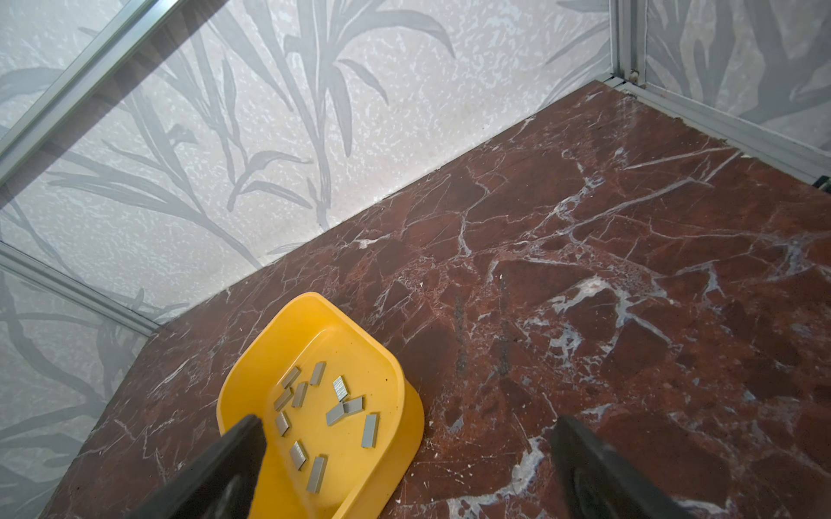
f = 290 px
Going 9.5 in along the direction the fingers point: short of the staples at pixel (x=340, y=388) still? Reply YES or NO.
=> NO
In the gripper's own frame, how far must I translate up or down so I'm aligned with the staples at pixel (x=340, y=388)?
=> down 7.3 in
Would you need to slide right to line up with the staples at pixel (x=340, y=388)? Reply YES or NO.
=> NO
